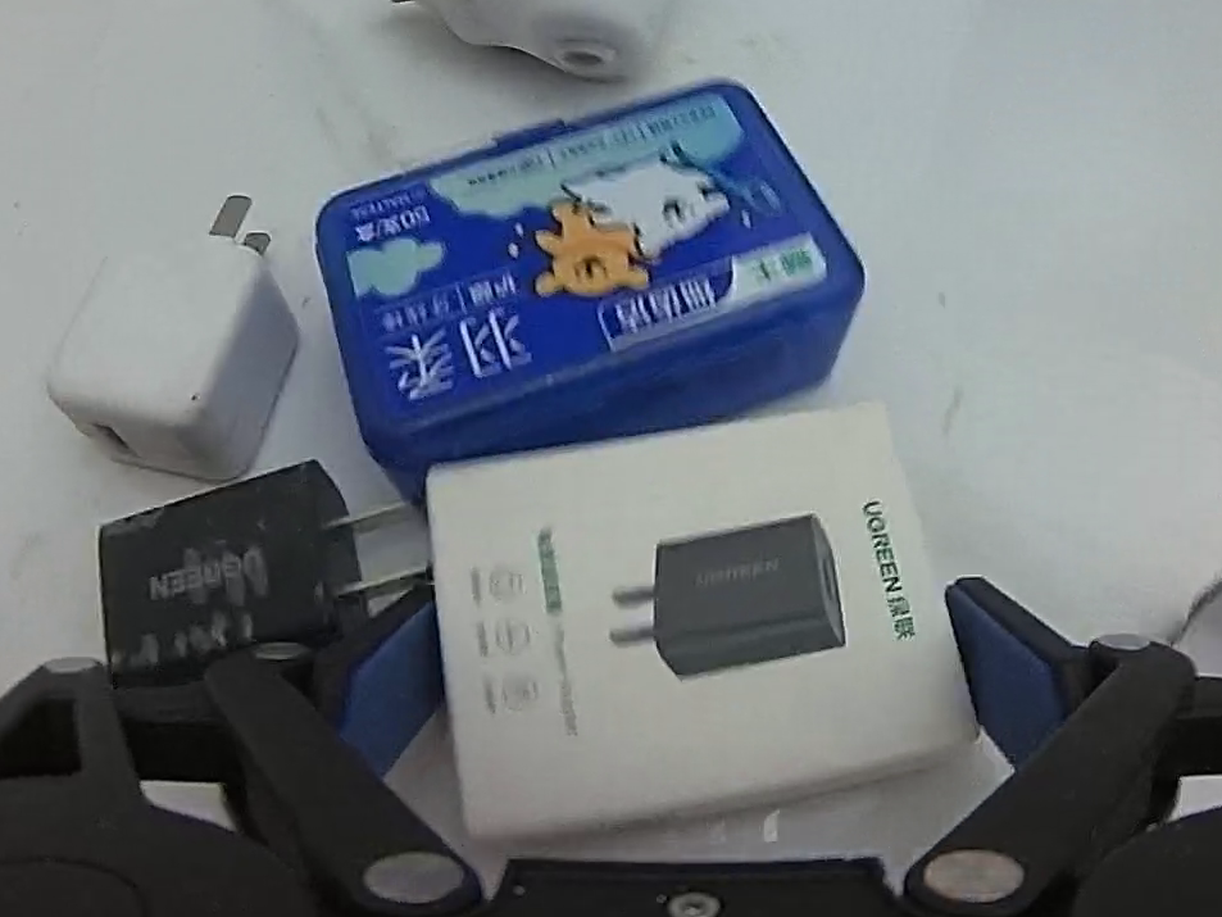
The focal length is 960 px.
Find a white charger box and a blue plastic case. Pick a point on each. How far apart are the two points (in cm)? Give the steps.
White charger box: at (689, 614), depth ~ 13.0 cm
Blue plastic case: at (586, 275), depth ~ 15.9 cm
Difference in the image plane ~ 5.3 cm
Depth difference = 15.9 - 13.0 = 2.9 cm
Total distance = sqrt(difference in the image plane**2 + depth difference**2) = sqrt(5.3**2 + 2.9**2) = 6.0 cm
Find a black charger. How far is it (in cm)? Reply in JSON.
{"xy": [227, 576], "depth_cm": 14.2}
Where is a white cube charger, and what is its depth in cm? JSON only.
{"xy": [176, 358], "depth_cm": 15.8}
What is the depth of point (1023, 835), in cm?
6.1
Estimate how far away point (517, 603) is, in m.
0.14
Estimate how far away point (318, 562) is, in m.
0.14
